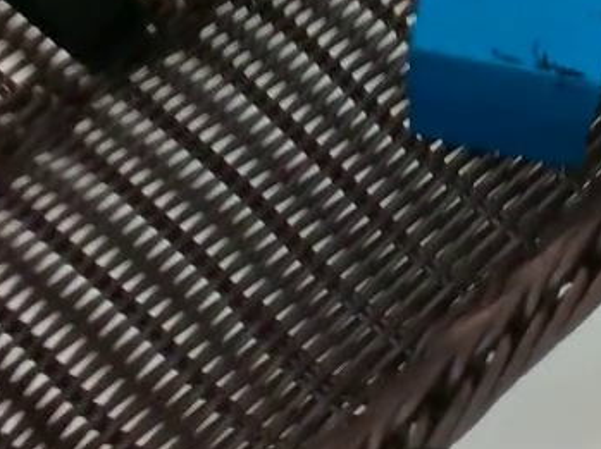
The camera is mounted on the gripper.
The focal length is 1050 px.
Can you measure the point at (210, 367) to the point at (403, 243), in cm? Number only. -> 9
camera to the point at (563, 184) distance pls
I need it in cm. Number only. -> 41
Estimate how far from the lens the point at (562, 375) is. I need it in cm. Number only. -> 41
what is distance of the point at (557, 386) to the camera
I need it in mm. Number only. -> 408
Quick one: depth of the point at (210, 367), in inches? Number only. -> 15
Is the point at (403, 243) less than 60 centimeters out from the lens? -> Yes.
